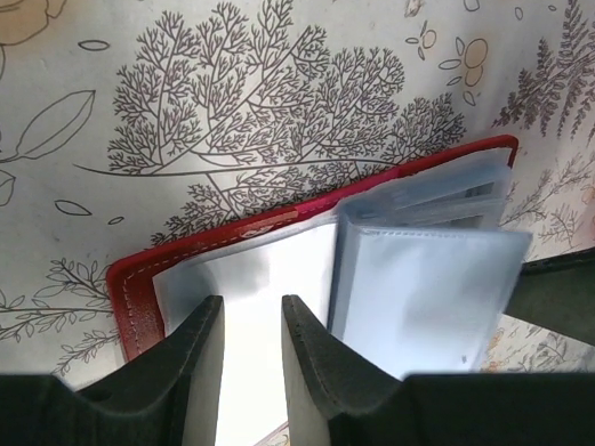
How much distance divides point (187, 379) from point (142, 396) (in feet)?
0.039

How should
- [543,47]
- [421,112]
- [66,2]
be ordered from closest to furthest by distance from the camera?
[66,2]
[421,112]
[543,47]

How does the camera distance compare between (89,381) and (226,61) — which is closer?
(226,61)

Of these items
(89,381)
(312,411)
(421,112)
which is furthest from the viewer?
(421,112)

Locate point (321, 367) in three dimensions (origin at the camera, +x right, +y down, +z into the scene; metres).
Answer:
(0.004, 0.026, 0.087)

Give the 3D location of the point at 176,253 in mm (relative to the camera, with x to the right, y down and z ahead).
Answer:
(-34, 9, 133)

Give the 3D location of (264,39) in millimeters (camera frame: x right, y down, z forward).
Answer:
(-8, -45, 120)

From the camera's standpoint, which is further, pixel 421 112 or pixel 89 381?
pixel 421 112

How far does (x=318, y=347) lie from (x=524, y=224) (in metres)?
0.187

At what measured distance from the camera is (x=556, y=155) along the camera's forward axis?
23.4cm

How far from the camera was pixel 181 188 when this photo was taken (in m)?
0.126

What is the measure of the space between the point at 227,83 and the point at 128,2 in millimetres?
30

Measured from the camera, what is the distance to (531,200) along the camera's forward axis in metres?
0.240

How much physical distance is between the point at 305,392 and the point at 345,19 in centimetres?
9.6

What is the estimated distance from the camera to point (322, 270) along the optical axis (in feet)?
0.567

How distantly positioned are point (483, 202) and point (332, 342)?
0.109 m

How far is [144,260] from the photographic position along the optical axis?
0.420 ft

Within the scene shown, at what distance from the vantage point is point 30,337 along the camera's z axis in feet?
0.396

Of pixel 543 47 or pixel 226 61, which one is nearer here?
pixel 226 61

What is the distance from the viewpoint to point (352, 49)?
0.137 meters

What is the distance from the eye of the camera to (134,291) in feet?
0.428

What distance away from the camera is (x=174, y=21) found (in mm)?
105

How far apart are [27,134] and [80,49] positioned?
0.81 inches
